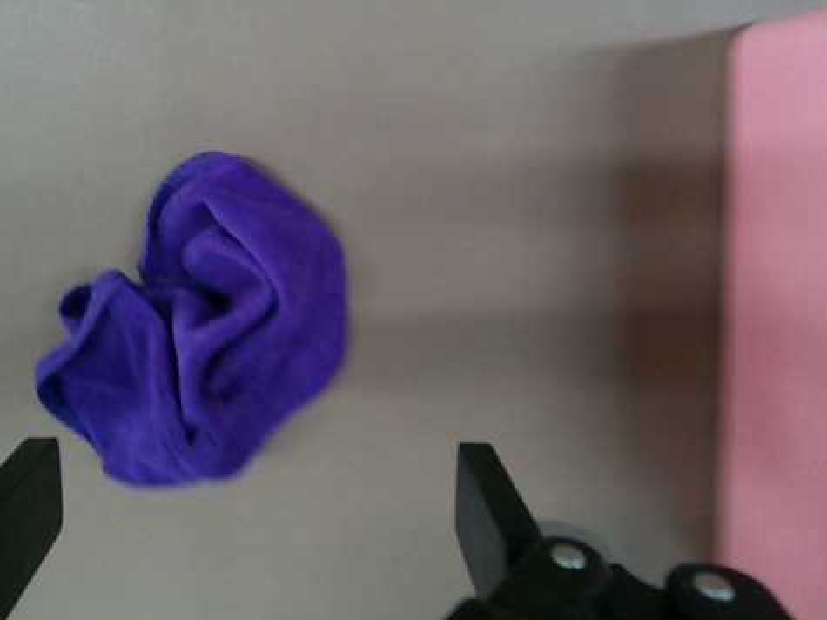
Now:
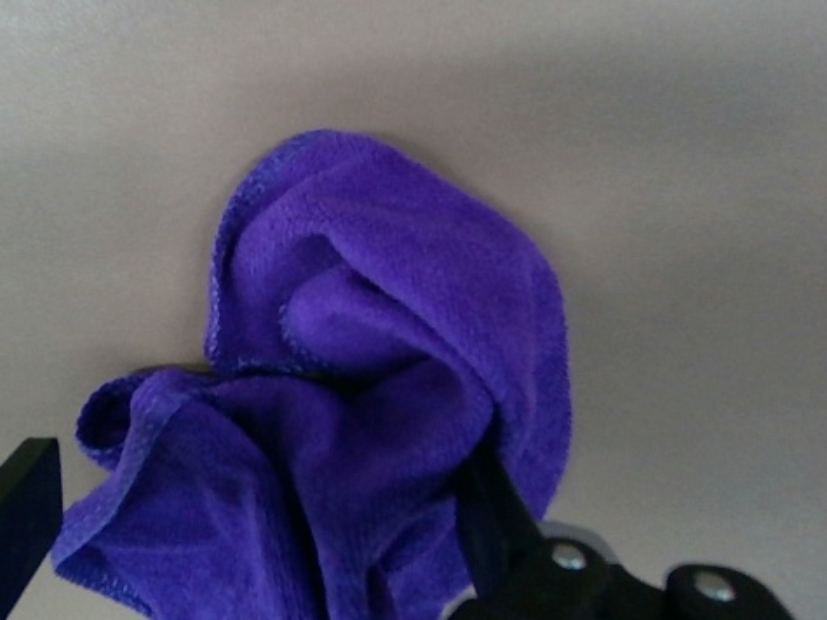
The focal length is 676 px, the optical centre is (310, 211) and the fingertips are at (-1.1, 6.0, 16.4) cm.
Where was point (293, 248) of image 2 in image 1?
[190, 211]
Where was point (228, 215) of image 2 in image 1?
[159, 193]
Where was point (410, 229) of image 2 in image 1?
[248, 204]
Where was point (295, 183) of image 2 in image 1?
[195, 176]
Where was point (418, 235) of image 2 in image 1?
[251, 207]
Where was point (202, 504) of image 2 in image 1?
[126, 354]
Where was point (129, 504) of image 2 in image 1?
[82, 351]
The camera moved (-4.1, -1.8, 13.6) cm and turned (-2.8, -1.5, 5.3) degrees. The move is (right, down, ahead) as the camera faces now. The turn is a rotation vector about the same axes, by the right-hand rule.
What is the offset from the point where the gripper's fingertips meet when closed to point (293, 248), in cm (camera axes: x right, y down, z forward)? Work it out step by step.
In image 1: (190, 211)
Lens distortion: small
With the camera's turn undone = (190, 211) rotated by (2.8, 1.5, -5.3) degrees = (207, 188)
Parallax in x = 207 - 293 = -86 px
Pixels from centre = 207 - 310 = -103 px
Depth = (focal length * move right - pixels from centre * move ahead) / parallax = (676 * (-4.1) - (-103) * 13.6) / (-86) = (-2771.6 - (-1400.8)) / (-86) = -1370.8 / (-86) = 15.9 cm
Right of the camera = (x - centre x) * depth / focal length = (293 - 310) * 15.9 / 676 = -0.4 cm
Down from the camera = (y - centre y) * depth / focal length = (248 - 211) * 15.9 / 676 = 0.9 cm
Offset = (right, down, depth) - fingertips = (-0.4, 0.9, 15.9) - (-1.1, 6.0, 16.4) = (0.7, -5.1, -0.5) cm
Between the fingers? no
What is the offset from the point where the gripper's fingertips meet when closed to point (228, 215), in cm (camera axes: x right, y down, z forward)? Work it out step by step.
In image 1: (159, 193)
Lens distortion: small
With the camera's turn undone = (159, 193) rotated by (2.8, 1.5, -5.3) degrees = (175, 173)
Parallax in x = 175 - 228 = -53 px
Pixels from centre = 175 - 310 = -135 px
Depth = (focal length * move right - pixels from centre * move ahead) / parallax = (676 * (-4.1) - (-135) * 13.6) / (-53) = (-2771.6 - (-1836)) / (-53) = -935.6 / (-53) = 17.7 cm
Right of the camera = (x - centre x) * depth / focal length = (228 - 310) * 17.7 / 676 = -2.1 cm
Down from the camera = (y - centre y) * depth / focal length = (215 - 211) * 17.7 / 676 = 0.1 cm
Offset = (right, down, depth) - fingertips = (-2.1, 0.1, 17.7) - (-1.1, 6.0, 16.4) = (-1.0, -5.9, 1.3) cm
Between the fingers? no
